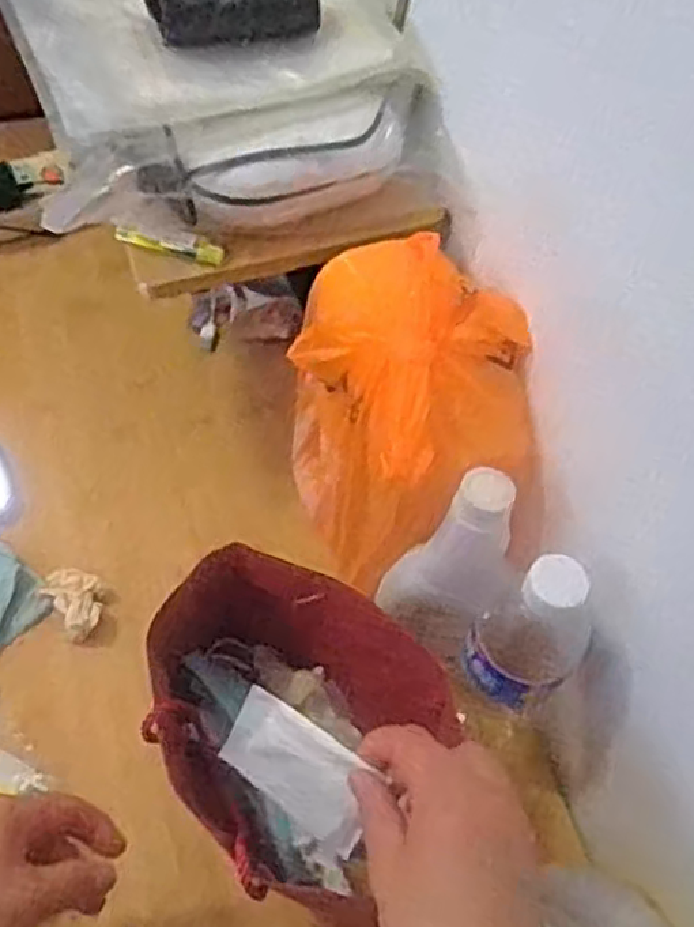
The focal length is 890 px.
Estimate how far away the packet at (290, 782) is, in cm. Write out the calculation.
Endpoints: (229, 733), (362, 829)
Actual size ≈ 8.2 cm
Apparent size = √((362 − 229)² + (829 − 733)²) = 164 px
Distance = focal length × actual size / apparent size = 890 × 8.2 / 164 = 44.5 cm
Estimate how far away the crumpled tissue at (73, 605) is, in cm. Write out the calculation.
Endpoints: (52, 572), (91, 635)
Actual size ≈ 5.5 cm
Apparent size = √((91 − 52)² + (635 − 572)²) = 74 px
Distance = focal length × actual size / apparent size = 890 × 5.5 / 74 = 66.1 cm
